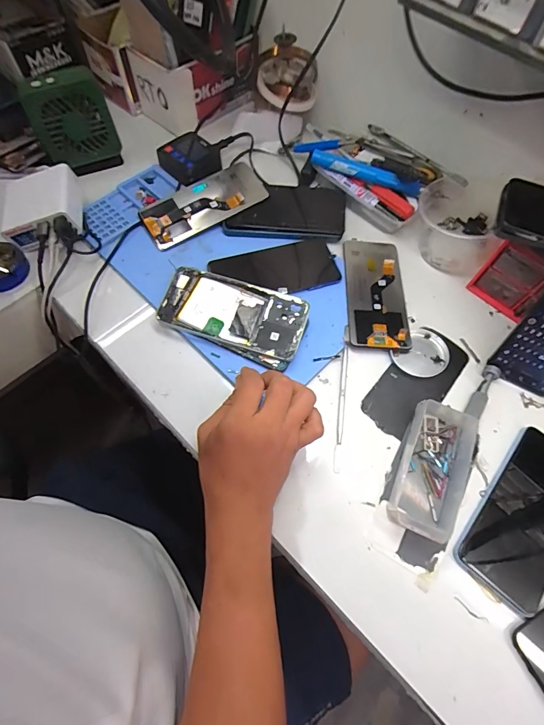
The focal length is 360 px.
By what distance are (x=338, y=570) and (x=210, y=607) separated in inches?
4.58

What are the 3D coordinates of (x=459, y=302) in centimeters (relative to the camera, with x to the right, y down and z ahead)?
(23.9, -7.7, 46.2)

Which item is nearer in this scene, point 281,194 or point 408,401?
point 408,401

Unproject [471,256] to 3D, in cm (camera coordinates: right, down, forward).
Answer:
(27.8, -14.7, 50.5)

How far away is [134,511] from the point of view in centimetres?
51.8

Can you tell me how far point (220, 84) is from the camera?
0.534 m

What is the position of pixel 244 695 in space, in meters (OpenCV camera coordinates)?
(-0.020, 0.241, 0.263)

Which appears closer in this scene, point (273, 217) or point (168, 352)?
point (168, 352)

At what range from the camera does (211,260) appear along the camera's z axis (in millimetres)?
455

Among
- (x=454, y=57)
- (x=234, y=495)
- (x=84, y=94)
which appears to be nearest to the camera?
(x=234, y=495)

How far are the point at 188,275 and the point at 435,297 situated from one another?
0.308 m

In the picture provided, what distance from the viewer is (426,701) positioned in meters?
0.293

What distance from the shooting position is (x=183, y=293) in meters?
0.418

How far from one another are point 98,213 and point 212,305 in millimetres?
215

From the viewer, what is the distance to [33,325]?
0.458 meters

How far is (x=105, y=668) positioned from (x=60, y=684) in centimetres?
3.3

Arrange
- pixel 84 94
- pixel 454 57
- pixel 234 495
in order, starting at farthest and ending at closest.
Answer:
pixel 84 94, pixel 454 57, pixel 234 495

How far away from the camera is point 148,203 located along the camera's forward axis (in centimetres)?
47.8

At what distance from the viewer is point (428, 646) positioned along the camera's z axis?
308mm

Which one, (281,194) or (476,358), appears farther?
(281,194)

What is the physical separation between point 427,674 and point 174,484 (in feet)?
1.277

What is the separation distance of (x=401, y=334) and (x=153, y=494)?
0.419m

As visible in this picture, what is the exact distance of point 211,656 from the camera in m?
0.275
